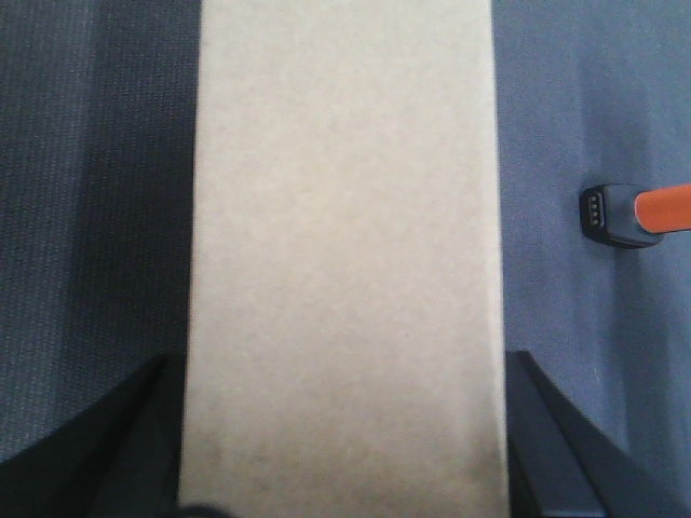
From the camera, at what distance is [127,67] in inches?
8.29

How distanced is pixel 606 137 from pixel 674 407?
0.248m

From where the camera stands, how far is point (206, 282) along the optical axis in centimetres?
8.0

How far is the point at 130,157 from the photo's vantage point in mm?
221

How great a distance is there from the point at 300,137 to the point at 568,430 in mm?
58

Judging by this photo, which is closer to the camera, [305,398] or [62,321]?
[305,398]

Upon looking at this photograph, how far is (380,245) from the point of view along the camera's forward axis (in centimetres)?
7.9

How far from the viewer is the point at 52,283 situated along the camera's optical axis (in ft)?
0.720

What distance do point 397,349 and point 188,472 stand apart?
0.111 ft

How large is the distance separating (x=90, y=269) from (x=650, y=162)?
493mm

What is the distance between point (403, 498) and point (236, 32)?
7.3 cm

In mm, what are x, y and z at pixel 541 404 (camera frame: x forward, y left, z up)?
(81, -31, -25)

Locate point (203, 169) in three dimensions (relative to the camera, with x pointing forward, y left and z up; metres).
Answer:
(0.083, 0.020, 0.011)

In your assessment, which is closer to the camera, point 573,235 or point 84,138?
point 84,138

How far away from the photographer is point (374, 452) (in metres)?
0.074

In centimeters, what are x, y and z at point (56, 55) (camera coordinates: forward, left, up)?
(20.0, 10.3, 6.8)

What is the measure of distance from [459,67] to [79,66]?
0.170 m

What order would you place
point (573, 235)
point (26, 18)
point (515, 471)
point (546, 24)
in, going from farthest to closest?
1. point (573, 235)
2. point (546, 24)
3. point (26, 18)
4. point (515, 471)

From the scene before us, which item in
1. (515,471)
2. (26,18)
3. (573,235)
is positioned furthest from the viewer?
(573,235)

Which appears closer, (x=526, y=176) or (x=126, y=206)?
(x=126, y=206)

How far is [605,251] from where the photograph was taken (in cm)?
43.9

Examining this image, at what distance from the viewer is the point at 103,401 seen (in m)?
0.083

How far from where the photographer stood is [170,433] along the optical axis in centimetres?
8.2
